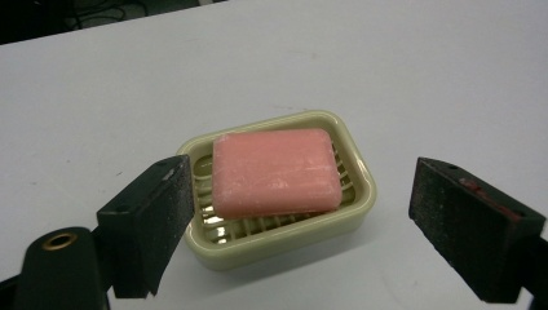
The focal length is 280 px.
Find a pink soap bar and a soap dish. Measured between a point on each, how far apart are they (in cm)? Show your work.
Pink soap bar: pixel (274, 165), depth ≈ 17.0 cm
Soap dish: pixel (229, 243), depth ≈ 16.0 cm
Difference across the image ≈ 5.1 cm
Depth difference = 17.0 - 16.0 = 1.0 cm
Straight-line distance = sqrt(difference across the image^2 + depth difference^2) = sqrt(5.1^2 + 1.0^2) = 5.2 cm
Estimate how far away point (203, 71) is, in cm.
26.9
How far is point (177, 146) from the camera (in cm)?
22.7
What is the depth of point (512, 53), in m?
0.291
